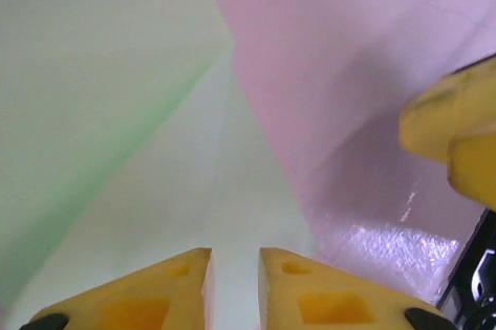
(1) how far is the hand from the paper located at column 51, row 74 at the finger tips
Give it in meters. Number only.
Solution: 0.071
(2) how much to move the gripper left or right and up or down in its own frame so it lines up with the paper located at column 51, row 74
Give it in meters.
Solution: left: 0.050, up: 0.033
